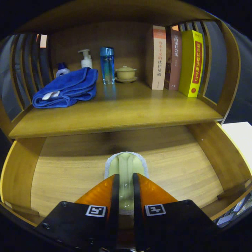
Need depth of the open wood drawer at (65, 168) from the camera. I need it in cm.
It's about 25.5 centimetres away.
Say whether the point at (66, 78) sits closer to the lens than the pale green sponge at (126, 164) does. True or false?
False
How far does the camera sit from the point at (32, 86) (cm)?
Looks like 27.1 centimetres.
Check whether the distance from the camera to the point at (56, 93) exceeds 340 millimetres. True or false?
False
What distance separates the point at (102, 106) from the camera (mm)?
260 millimetres from the camera.
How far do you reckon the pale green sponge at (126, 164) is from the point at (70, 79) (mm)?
~289 millimetres
